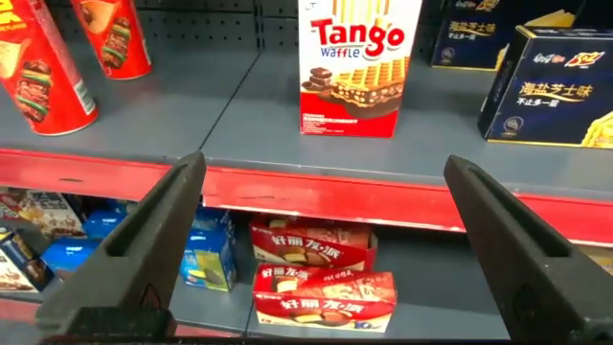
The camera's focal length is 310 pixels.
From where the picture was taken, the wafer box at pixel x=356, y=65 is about 0.286 metres away.
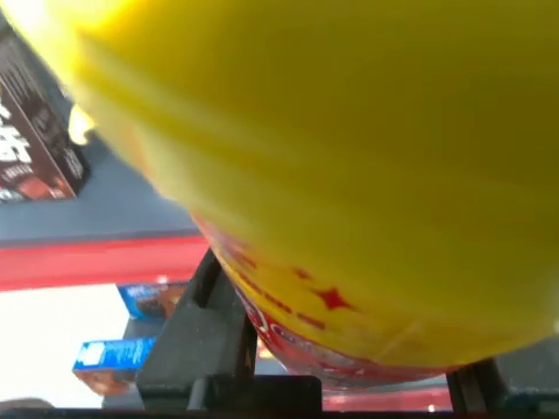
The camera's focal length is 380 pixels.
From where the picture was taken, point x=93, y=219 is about 0.352 metres away.
